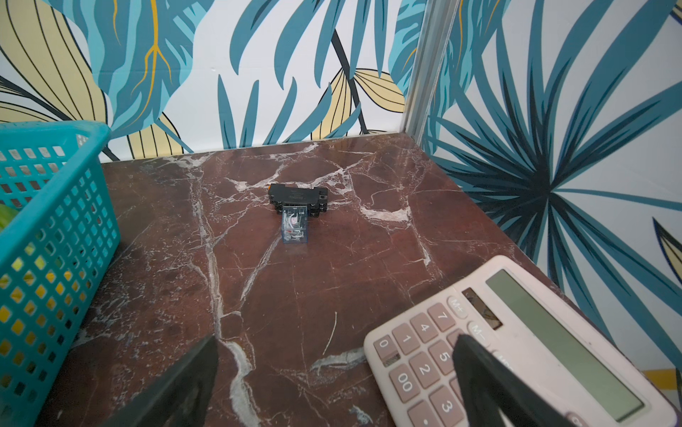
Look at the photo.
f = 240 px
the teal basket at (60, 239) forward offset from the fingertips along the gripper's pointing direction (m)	0.08
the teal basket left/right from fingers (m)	left: 0.19
